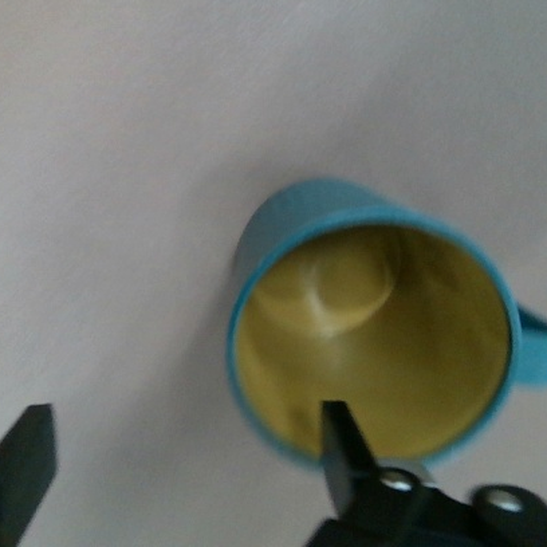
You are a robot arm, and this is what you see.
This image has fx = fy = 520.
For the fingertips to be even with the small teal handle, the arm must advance 11 millimetres.
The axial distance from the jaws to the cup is 78 millimetres.
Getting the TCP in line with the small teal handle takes 119 millimetres to the right and 18 millimetres up.
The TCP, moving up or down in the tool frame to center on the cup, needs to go 14 millimetres up.
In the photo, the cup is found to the right of the gripper.
